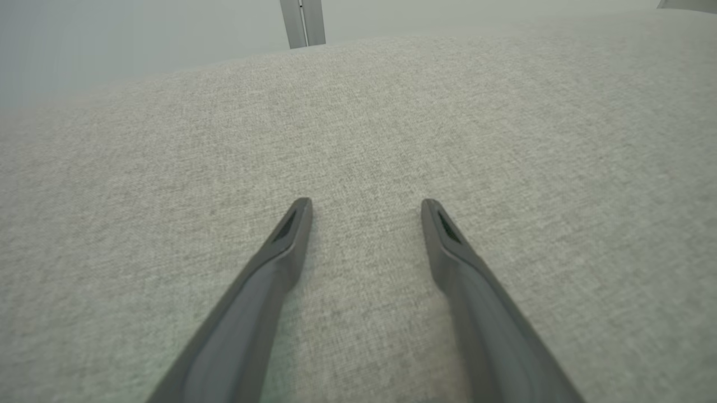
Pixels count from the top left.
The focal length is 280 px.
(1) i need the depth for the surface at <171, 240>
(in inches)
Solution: 3.9 inches.
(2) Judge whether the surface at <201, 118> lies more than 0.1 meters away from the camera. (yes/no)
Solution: Yes.
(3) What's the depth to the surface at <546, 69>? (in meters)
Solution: 0.178 meters.
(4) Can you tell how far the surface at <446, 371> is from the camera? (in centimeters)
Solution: 7.0 centimeters.
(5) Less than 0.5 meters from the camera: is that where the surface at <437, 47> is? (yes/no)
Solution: Yes.
